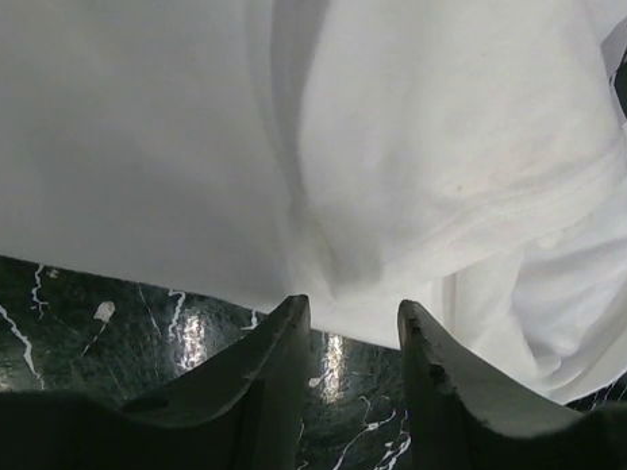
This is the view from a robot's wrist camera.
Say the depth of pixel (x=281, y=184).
approximately 15.2cm

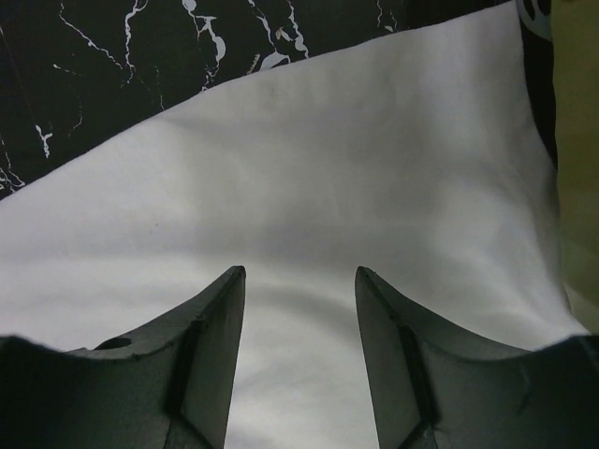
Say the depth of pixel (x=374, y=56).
approximately 15.1cm

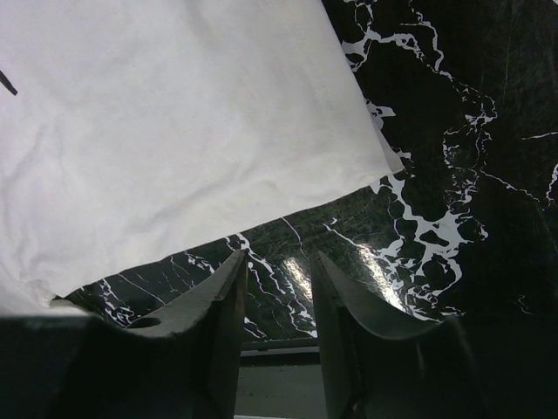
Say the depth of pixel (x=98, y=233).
approximately 30.1cm

